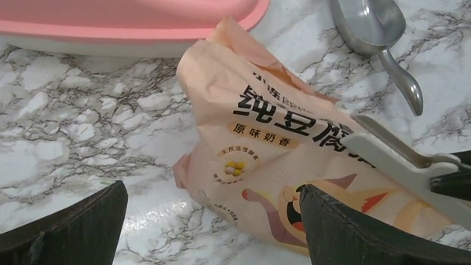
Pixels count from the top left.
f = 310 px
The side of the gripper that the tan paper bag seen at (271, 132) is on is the right.
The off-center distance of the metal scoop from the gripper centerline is 21.4 centimeters to the right.
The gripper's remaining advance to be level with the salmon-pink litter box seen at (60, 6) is 21.0 centimeters.
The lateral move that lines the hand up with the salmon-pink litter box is 15.0 centimeters to the left.
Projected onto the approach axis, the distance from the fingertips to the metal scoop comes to 33.8 centimeters.
